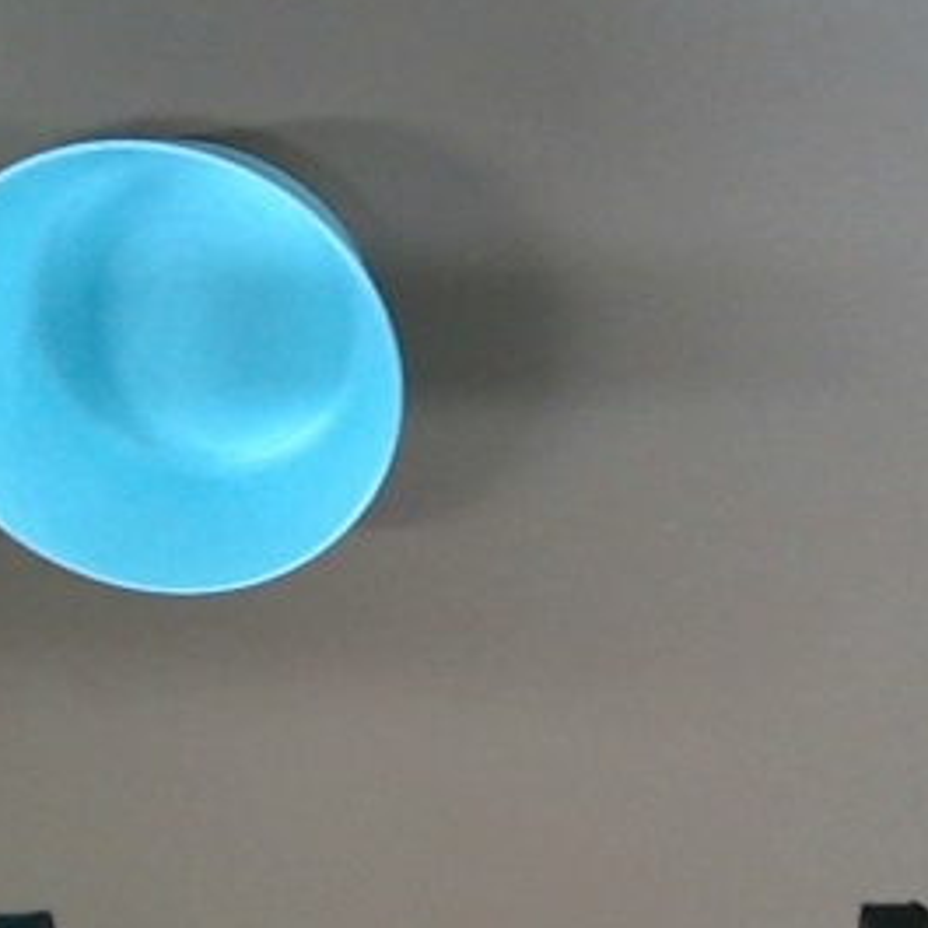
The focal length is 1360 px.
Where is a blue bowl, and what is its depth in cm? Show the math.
Position in the image: (152, 365)
Edges: (154, 141), (154, 590)
Size in pixels = 590 - 141 = 449 px
Actual size ~ 11.5 cm
Distance from the camera = focal length * actual size / size in pixels = 1360 * 11.5 / 449 = 34.8 cm
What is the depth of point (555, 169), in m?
0.348
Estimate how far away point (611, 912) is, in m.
0.461
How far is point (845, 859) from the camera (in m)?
0.449
